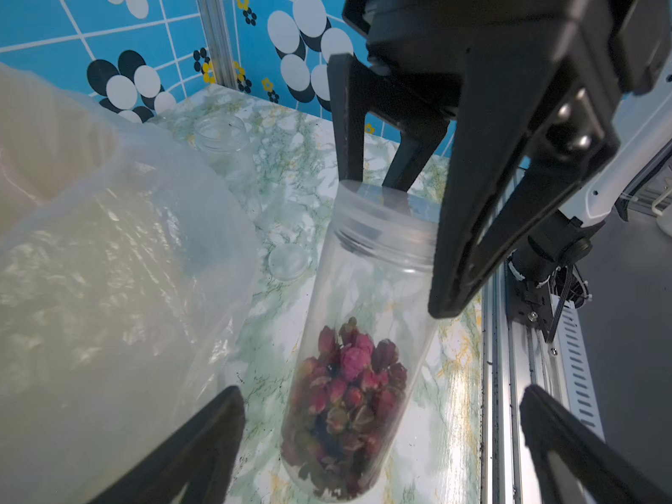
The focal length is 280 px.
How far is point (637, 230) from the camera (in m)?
0.664
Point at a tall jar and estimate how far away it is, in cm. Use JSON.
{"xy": [366, 308], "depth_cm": 10.8}
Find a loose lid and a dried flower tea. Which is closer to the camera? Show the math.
Loose lid: pixel (288, 262), depth ≈ 43.3 cm
Dried flower tea: pixel (348, 397), depth ≈ 11.9 cm
Depths: 11.9 < 43.3
Answer: dried flower tea
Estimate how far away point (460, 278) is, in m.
0.098
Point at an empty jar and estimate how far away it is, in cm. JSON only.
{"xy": [219, 137], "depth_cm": 59.6}
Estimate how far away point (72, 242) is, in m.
0.109
